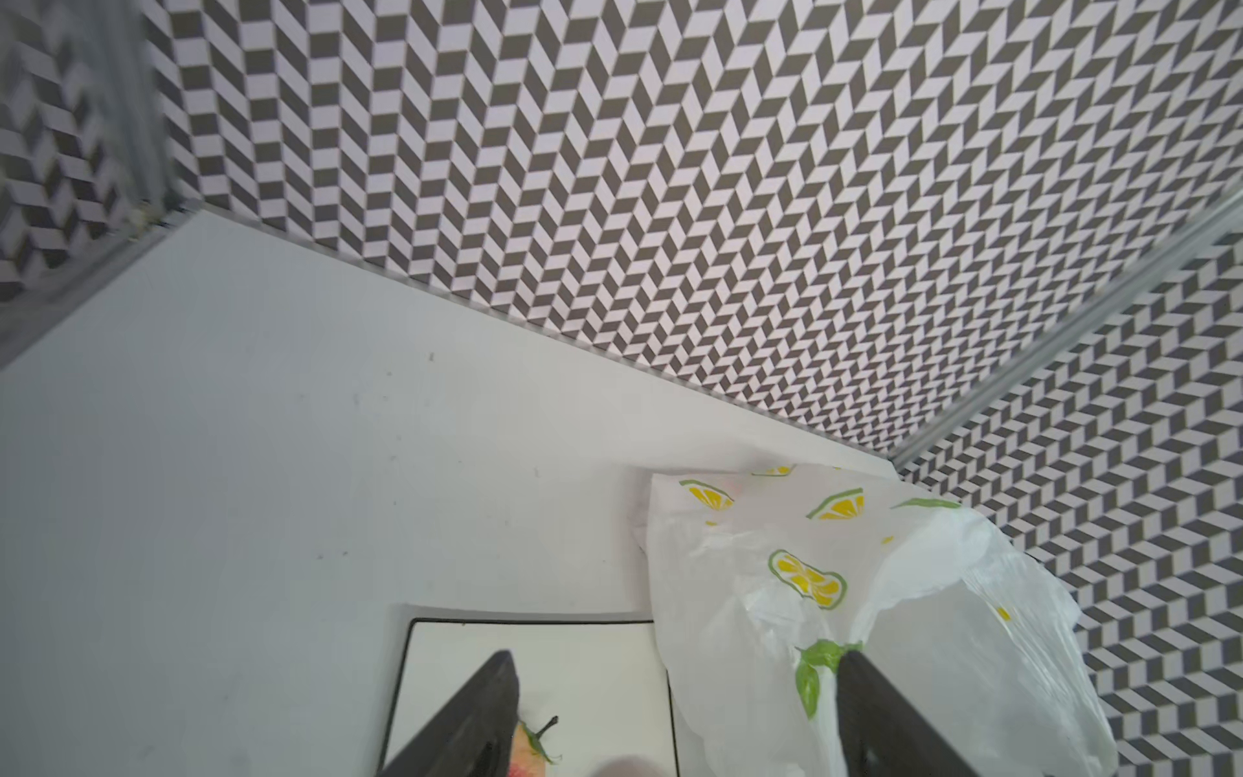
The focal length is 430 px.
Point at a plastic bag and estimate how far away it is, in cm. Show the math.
Position in the image: (805, 562)
Endpoints: (654, 620), (1075, 620)
Apparent size = 1075 − 654 = 421 px
Real size ≈ 33.0 cm
Depth = focal length × real size / apparent size = 430 × 33.0 / 421 = 33.7 cm
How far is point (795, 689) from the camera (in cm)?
26.2
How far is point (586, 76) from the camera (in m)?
0.433
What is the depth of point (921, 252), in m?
0.614
